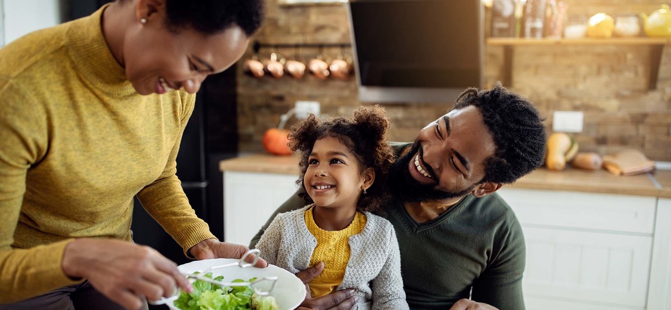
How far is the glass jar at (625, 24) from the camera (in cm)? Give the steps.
Opposite edges: (614, 26), (641, 26)
Real size ≈ 12.7 cm
Apparent size = 641 - 614 = 27 px
Focal length ≈ 540 px
Distance from the camera = focal length × real size / apparent size = 540 × 12.7 / 27 = 254.0 cm
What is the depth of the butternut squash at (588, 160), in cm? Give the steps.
Opposite edges: (570, 162), (602, 162)
Real size ≈ 16.1 cm
Apparent size = 602 - 570 = 32 px
Distance from the camera = focal length × real size / apparent size = 540 × 16.1 / 32 = 271.7 cm
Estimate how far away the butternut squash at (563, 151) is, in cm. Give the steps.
Opposite edges: (559, 132), (559, 171)
Real size ≈ 19.4 cm
Apparent size = 171 - 132 = 39 px
Distance from the camera = focal length × real size / apparent size = 540 × 19.4 / 39 = 268.6 cm
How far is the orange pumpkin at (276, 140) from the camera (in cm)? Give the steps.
Opposite edges: (262, 141), (288, 141)
Real size ≈ 15.0 cm
Apparent size = 288 - 262 = 26 px
Distance from the camera = focal length × real size / apparent size = 540 × 15.0 / 26 = 311.5 cm
